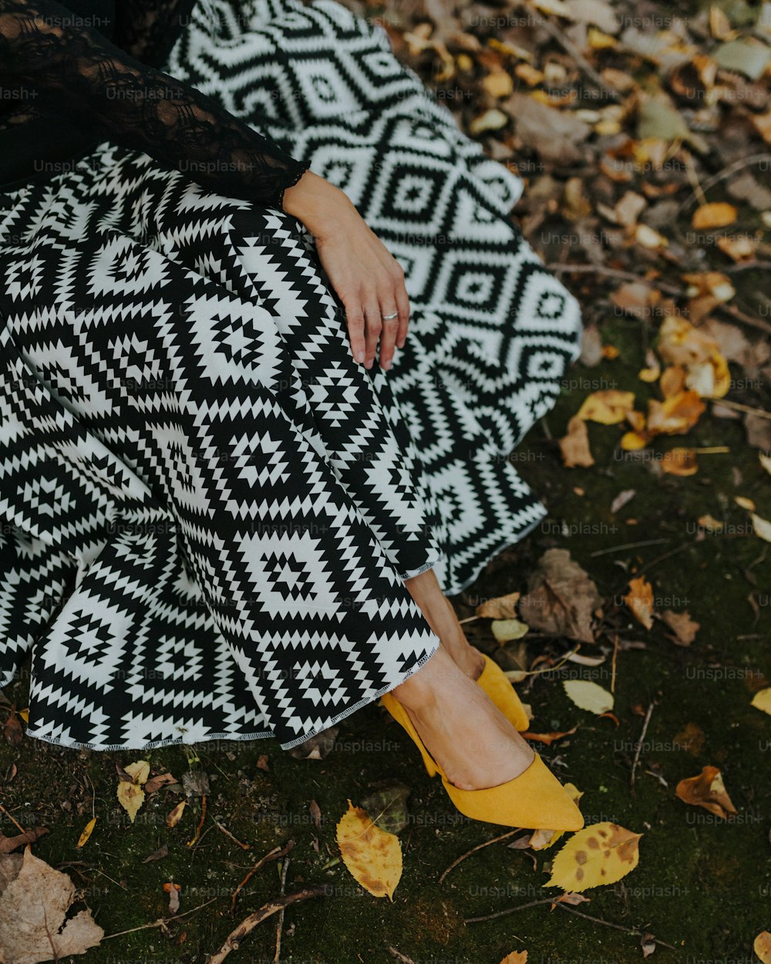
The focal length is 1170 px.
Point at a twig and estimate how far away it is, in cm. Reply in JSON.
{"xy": [616, 274], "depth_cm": 142.5}
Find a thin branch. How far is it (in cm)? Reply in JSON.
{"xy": [615, 925], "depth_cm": 97.6}
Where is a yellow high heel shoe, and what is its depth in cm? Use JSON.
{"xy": [504, 797], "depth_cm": 94.5}
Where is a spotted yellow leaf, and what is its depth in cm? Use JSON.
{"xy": [369, 852], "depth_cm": 98.2}
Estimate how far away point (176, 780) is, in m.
1.002
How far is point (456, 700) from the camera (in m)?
0.950
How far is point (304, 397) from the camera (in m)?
0.944
